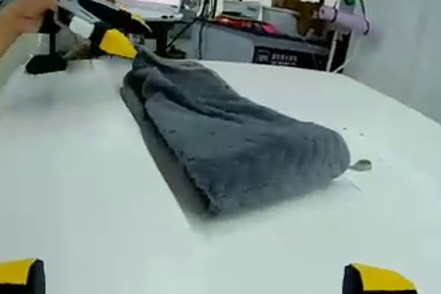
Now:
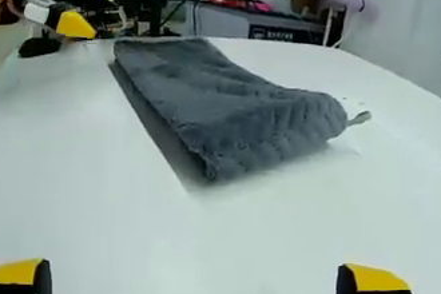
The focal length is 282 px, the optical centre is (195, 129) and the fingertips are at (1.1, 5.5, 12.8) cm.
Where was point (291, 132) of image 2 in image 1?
[294, 169]
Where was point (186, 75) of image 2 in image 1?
[197, 106]
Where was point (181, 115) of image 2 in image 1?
[190, 147]
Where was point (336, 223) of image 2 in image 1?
[333, 259]
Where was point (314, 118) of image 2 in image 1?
[318, 153]
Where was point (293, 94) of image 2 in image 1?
[298, 127]
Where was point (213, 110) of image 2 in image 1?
[221, 145]
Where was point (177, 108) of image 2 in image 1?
[186, 140]
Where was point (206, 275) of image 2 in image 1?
out of view
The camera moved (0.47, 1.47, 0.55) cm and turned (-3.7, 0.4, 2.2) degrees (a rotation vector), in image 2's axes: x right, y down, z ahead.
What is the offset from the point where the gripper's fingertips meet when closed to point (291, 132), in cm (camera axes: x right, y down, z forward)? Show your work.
In image 1: (294, 169)
Lens distortion: too large to triangulate
Estimated depth ~ 25.7 cm
Right of the camera ~ 9.1 cm
Down from the camera ~ 0.2 cm
Offset = (right, down, depth) - fingertips = (9.1, 0.2, 25.7) - (1.1, 5.5, 12.8) = (8.0, -5.3, 12.9) cm
If I closed now, would that point be between the fingertips? no
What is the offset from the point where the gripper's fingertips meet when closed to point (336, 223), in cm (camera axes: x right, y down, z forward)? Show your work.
In image 1: (333, 259)
Lens distortion: too large to triangulate
Estimated depth ~ 19.8 cm
Right of the camera ~ 11.4 cm
Down from the camera ~ 7.6 cm
Offset = (right, down, depth) - fingertips = (11.4, 7.6, 19.8) - (1.1, 5.5, 12.8) = (10.3, 2.1, 7.0) cm
If I closed now, would that point be between the fingertips? no
